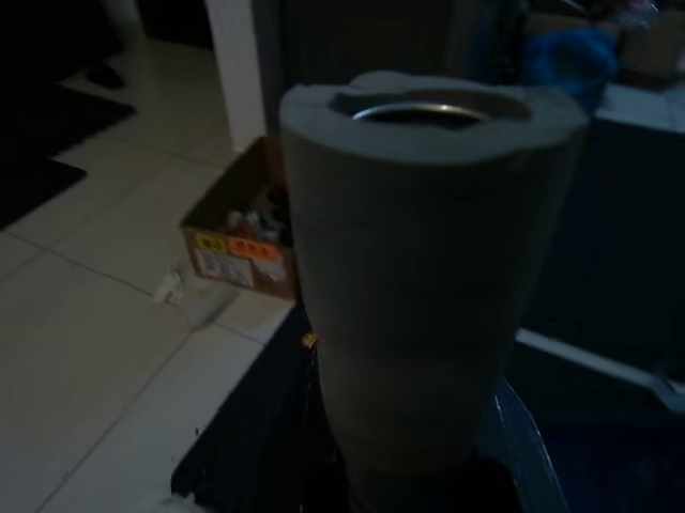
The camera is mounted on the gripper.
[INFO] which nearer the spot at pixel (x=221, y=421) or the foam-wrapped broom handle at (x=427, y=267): The foam-wrapped broom handle at (x=427, y=267)
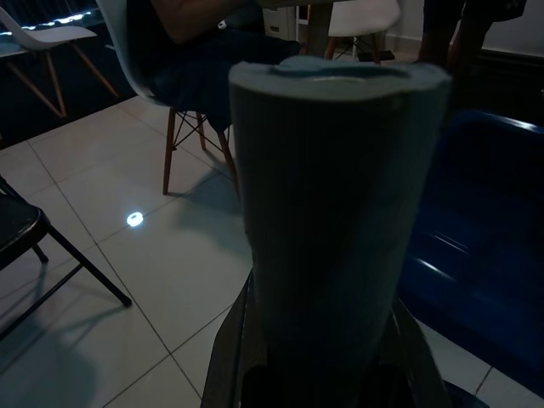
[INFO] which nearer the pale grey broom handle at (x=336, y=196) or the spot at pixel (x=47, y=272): The pale grey broom handle at (x=336, y=196)
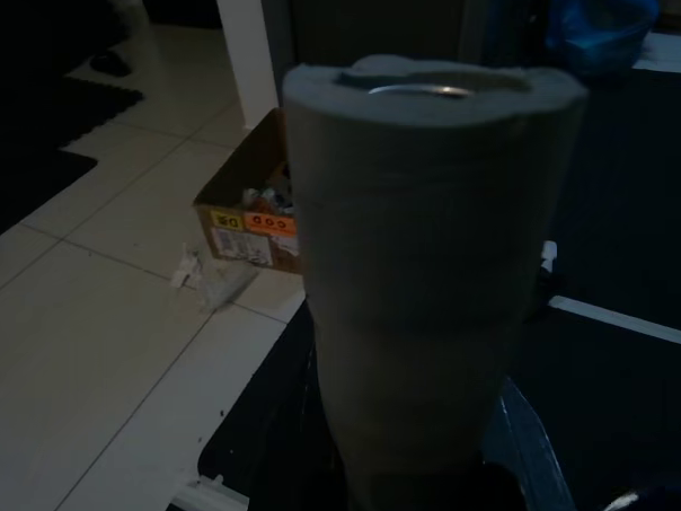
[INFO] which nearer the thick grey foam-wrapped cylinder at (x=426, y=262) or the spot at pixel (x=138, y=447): The thick grey foam-wrapped cylinder at (x=426, y=262)
